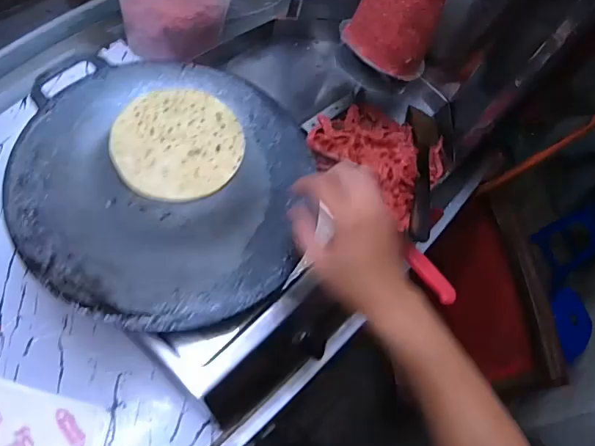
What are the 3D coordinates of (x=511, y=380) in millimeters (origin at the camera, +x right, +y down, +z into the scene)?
(461, 295, 827)

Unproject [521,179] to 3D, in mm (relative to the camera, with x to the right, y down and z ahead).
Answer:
(1240, -288, 2267)

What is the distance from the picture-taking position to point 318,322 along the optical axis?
20.18 inches

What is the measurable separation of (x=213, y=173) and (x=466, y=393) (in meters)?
0.339

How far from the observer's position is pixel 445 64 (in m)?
0.751

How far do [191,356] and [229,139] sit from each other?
248 mm

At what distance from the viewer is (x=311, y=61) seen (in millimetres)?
880

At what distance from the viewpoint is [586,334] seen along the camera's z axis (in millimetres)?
1624

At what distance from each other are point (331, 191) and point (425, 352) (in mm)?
161

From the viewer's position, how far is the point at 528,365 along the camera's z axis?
805 mm

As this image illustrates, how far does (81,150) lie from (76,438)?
0.341 m

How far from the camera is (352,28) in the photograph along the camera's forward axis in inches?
24.02

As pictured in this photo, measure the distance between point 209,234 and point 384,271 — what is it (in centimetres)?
18.1

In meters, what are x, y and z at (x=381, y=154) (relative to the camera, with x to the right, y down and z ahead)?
(0.123, -0.100, 0.643)

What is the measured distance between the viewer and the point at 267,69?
0.782 metres

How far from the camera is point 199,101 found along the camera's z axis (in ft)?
1.722

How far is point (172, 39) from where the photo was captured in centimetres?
67.7
